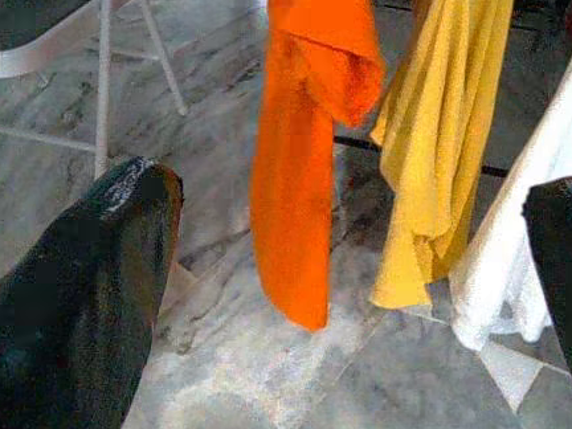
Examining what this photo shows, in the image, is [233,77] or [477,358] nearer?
[477,358]

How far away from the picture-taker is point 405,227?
53.9cm

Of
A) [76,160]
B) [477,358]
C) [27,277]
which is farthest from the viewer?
[76,160]

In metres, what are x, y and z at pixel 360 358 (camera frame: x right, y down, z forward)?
(0.117, 0.222, 0.849)

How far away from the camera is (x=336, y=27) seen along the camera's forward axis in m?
0.351

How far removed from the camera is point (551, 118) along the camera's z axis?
48.0 cm

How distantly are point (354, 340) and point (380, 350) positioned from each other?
44mm

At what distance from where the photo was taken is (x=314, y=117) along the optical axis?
0.520m

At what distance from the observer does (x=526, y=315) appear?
0.633 meters

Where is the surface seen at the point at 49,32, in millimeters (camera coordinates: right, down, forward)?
(-349, -269, 785)

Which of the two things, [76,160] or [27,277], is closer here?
[27,277]

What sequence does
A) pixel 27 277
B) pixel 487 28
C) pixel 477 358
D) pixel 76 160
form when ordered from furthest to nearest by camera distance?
pixel 76 160, pixel 477 358, pixel 487 28, pixel 27 277

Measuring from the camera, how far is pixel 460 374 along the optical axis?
82.7 centimetres

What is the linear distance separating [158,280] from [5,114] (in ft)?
4.261

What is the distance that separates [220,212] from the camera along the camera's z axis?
1.037m

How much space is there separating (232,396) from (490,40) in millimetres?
612

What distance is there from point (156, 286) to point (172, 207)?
15 mm

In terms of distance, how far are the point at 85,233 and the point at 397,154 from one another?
1.523 ft

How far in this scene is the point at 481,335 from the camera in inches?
25.58

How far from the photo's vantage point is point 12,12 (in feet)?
2.659

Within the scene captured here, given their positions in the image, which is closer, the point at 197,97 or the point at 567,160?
the point at 567,160

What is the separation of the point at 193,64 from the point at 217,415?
0.877 metres

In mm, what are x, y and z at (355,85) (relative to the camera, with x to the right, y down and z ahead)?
(51, -95, 383)
